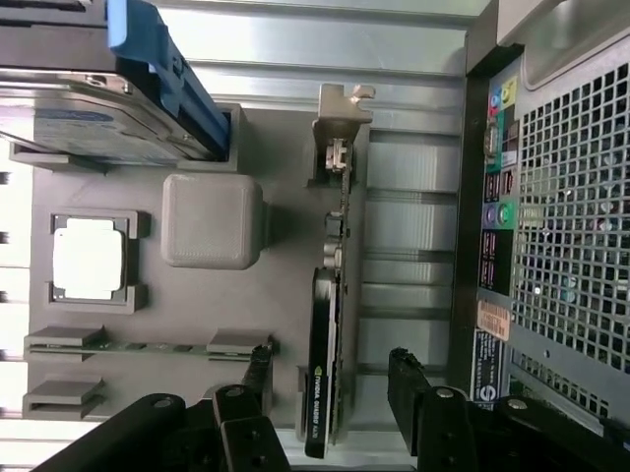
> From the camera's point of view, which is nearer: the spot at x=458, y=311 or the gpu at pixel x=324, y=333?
the gpu at pixel x=324, y=333
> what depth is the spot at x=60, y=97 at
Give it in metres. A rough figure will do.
0.12 m
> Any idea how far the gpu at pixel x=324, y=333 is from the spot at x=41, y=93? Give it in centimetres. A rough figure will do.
14 cm
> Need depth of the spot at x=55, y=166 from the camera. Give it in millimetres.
228 mm
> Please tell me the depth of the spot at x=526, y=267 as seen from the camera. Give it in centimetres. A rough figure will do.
20 cm
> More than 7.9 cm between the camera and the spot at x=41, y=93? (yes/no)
yes
